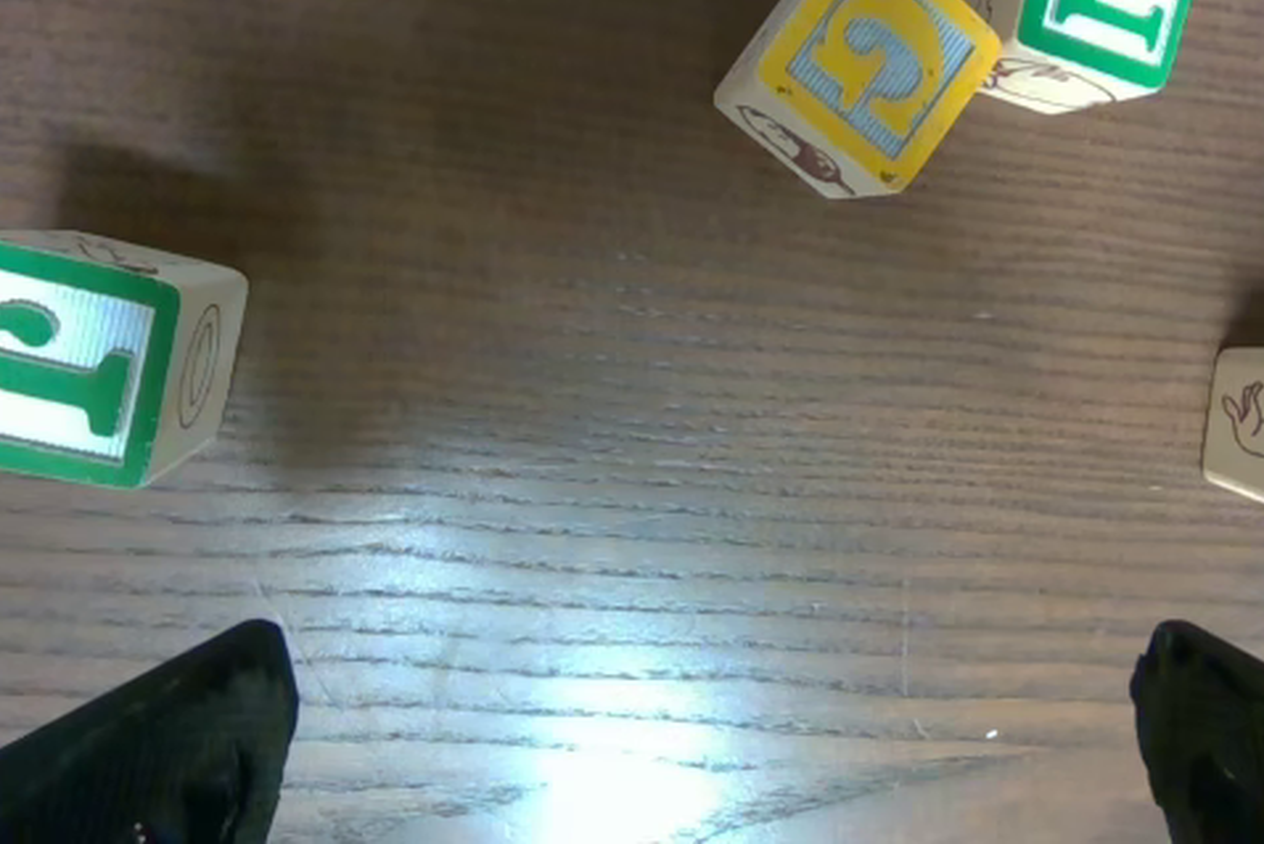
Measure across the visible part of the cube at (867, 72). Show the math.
Actual size ≈ 3.2 cm
Edge pixels: (781, 3), (944, 134)
Size in pixels = sqrt((944 - 781)^2 + (134 - 3)^2) = 209 px
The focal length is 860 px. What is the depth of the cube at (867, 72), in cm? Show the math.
Distance from the camera = focal length * actual size / size in pixels = 860 * 3.2 / 209 = 13.2 cm
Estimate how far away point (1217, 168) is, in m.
0.179
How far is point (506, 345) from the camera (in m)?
0.156
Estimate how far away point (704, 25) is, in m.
0.154
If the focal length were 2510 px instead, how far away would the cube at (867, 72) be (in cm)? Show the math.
Distance from the camera = focal length * actual size / size in pixels = 2510 * 3.2 / 209 = 38.4 cm
